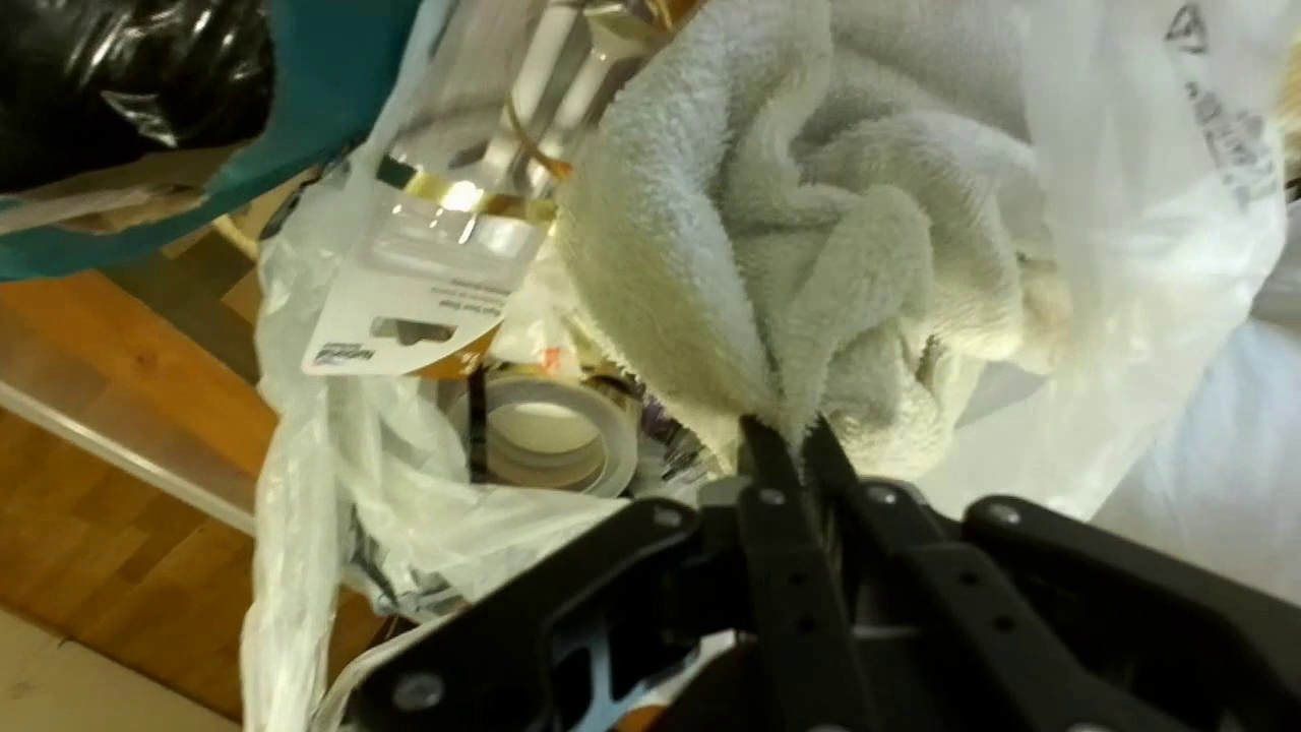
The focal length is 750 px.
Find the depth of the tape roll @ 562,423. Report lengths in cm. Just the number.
30.2

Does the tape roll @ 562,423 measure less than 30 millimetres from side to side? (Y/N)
N

